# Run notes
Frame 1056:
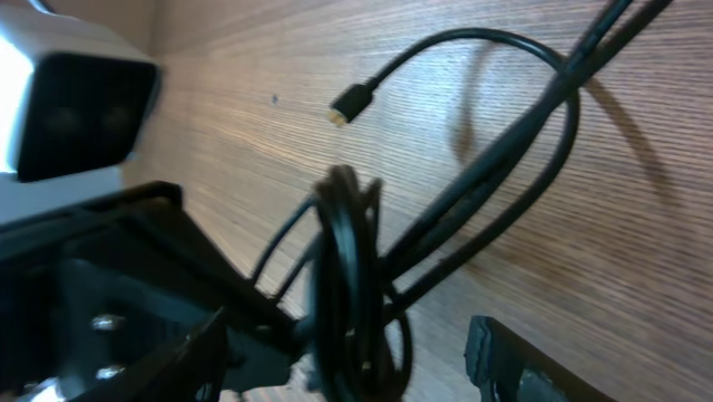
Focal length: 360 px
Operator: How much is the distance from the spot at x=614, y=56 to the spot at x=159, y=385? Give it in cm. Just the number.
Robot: 20.1
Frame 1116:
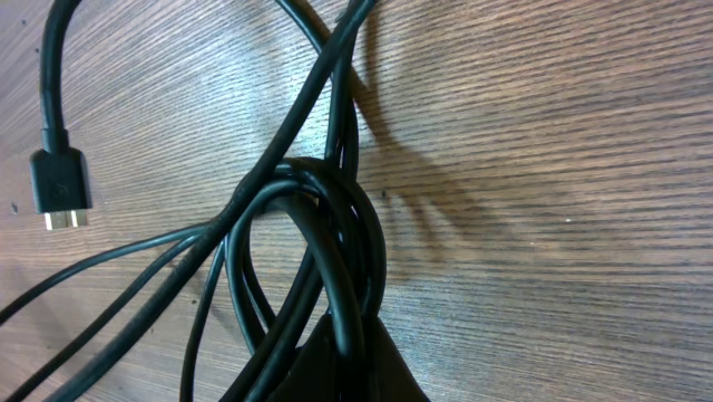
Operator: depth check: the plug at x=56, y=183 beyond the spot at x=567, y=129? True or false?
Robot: True.
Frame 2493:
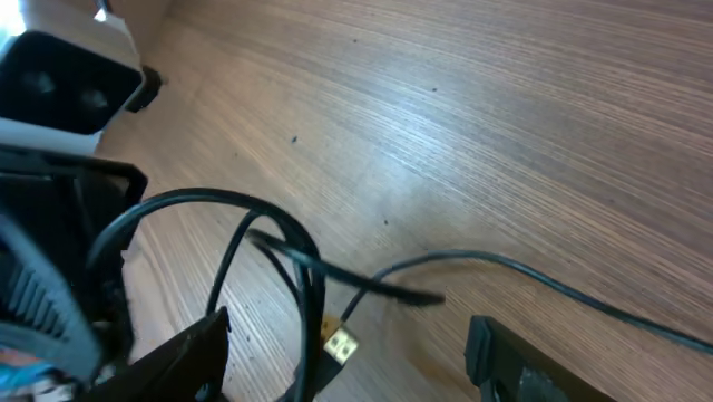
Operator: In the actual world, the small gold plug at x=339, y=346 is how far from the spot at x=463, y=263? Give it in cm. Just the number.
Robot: 14.6
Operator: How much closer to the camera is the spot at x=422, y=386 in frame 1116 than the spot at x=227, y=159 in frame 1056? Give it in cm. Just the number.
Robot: 29.1
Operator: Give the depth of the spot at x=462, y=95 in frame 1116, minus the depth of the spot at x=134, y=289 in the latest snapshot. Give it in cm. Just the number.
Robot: -43.3
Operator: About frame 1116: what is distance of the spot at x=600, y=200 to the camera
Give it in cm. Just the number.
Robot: 10.5
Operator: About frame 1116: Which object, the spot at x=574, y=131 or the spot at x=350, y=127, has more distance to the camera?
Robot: spot at x=350, y=127
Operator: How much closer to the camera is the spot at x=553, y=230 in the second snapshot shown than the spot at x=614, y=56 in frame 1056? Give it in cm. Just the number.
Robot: 4.4
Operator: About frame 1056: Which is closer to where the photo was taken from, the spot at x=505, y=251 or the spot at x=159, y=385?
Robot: spot at x=159, y=385
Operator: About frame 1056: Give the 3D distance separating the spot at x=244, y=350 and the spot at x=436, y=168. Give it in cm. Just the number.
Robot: 15.9
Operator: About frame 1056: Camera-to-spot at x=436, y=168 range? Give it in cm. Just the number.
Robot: 22.7
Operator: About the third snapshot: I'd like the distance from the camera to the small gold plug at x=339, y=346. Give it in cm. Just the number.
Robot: 18.2
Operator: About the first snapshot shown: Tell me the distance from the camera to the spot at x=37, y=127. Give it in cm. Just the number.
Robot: 10.0
